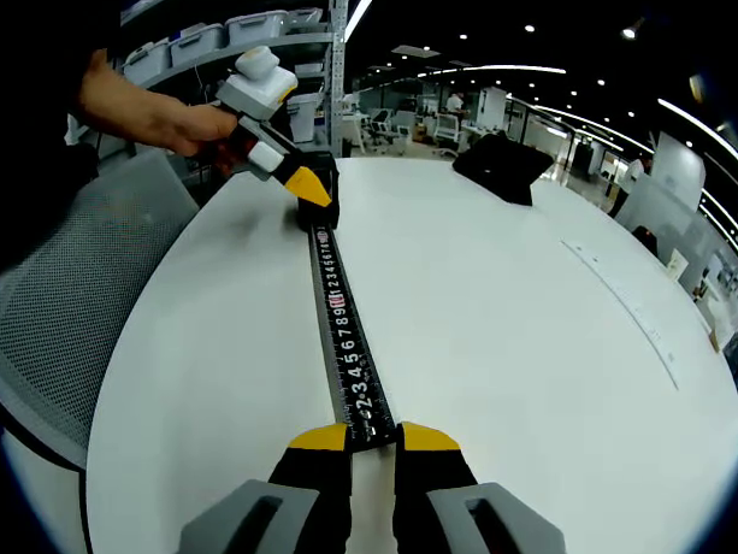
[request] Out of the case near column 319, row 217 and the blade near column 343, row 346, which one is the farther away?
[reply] case
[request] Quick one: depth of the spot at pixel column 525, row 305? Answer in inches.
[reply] 8.0
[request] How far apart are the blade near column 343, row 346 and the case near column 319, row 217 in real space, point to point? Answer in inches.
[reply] 6.7
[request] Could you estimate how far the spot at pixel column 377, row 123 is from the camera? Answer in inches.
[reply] 159.8
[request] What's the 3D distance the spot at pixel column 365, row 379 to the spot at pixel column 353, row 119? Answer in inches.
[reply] 165.8
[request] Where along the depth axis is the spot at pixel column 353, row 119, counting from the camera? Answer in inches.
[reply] 136.9
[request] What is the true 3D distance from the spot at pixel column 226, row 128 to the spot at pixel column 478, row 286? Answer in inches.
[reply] 11.5
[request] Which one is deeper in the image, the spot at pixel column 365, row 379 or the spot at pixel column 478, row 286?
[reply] spot at pixel column 478, row 286
